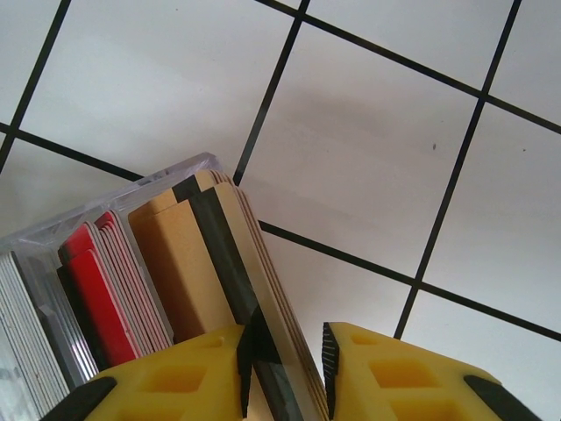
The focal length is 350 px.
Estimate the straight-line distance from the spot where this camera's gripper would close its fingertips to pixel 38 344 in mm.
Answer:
72

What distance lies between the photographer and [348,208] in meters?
0.166

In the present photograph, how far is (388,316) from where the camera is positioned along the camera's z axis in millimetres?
168

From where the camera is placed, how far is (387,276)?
6.63 inches

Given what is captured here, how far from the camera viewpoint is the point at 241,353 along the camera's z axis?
8.0cm

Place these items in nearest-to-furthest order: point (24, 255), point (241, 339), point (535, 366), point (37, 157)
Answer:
point (241, 339) < point (24, 255) < point (37, 157) < point (535, 366)

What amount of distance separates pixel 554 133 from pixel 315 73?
12.8 centimetres

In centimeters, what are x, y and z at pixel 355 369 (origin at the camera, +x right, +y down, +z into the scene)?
(1.4, 3.0, 6.6)

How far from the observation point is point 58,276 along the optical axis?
10.5 cm

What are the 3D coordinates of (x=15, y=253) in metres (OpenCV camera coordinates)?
(-0.078, 0.011, 0.101)

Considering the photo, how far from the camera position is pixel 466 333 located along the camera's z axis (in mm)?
172

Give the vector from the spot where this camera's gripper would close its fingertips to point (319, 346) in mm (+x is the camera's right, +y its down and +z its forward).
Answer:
(17, 29, 72)

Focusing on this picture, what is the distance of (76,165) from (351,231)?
0.427ft

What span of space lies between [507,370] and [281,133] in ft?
0.541

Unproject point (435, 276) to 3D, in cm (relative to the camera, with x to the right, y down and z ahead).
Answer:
(7.7, 3.1, 17.1)

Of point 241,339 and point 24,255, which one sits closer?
point 241,339

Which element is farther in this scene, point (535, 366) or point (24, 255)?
point (535, 366)

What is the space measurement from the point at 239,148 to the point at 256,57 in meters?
0.044

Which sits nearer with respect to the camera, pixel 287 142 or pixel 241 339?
pixel 241 339

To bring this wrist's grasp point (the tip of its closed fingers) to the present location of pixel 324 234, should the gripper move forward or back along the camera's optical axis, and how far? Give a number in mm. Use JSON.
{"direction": "forward", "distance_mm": 72}

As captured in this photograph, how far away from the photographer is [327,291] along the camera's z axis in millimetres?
165

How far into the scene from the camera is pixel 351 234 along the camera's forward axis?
167mm

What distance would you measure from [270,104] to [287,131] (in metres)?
0.015

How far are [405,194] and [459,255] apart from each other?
4.2cm

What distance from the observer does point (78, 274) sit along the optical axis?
9.8 cm

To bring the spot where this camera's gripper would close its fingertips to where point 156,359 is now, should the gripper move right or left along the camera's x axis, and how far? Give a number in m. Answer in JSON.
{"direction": "left", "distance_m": 0.028}

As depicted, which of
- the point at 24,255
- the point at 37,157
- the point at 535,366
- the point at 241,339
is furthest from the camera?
the point at 535,366
